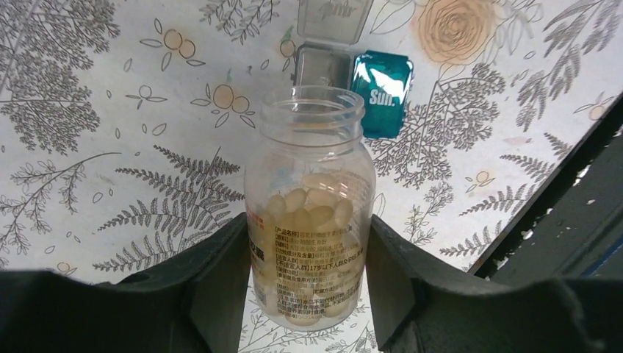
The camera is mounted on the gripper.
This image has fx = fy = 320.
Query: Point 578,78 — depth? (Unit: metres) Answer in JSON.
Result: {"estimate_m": 0.177}
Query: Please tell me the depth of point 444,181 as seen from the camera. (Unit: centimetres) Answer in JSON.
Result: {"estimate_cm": 19.6}
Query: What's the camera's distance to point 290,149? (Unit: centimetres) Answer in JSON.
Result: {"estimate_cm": 10.2}
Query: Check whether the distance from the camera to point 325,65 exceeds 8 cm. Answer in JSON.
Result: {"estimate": true}
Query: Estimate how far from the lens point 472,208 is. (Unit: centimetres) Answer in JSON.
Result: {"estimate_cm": 20.3}
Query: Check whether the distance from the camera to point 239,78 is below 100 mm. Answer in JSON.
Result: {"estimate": false}
